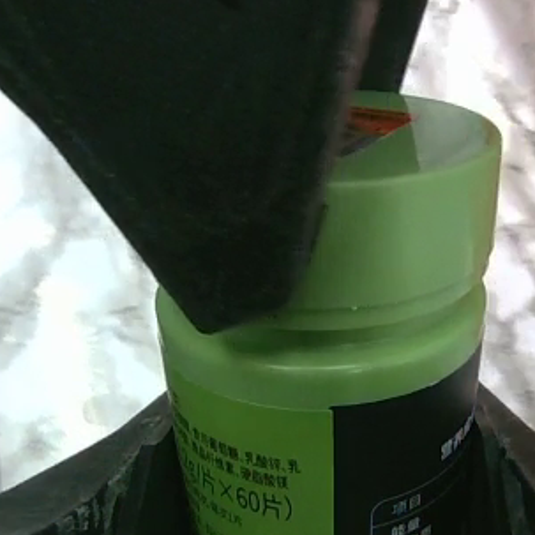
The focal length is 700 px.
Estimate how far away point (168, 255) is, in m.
0.074
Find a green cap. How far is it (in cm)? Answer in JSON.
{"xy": [403, 244], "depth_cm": 8.2}
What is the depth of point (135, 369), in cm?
33.1
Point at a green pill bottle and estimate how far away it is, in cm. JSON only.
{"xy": [325, 412], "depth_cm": 8.8}
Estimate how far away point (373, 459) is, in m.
0.092
